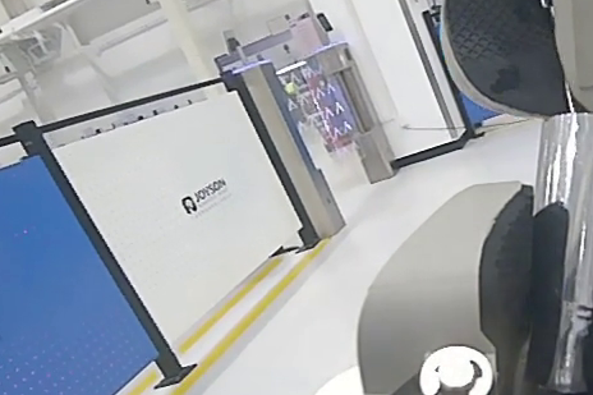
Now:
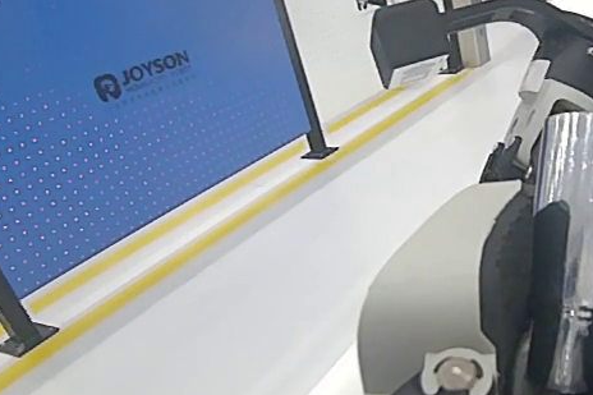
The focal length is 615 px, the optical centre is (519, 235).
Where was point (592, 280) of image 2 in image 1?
moved
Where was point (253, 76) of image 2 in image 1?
[75, 316]
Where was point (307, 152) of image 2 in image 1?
[160, 380]
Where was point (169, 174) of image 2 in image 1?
out of view
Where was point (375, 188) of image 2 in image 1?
out of view
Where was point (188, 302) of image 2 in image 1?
out of view
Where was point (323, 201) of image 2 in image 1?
out of view
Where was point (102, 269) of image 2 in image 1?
out of view
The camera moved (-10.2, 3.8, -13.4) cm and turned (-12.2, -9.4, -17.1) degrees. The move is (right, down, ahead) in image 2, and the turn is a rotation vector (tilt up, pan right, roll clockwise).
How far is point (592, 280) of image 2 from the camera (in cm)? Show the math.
Match in image 1: it moved, so can't triangulate
Estimated depth ≈ 11.7 cm
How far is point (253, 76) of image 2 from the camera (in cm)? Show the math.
Match in image 1: (75, 316)
Lens distortion: too large to triangulate
Estimated depth ≈ 261.5 cm
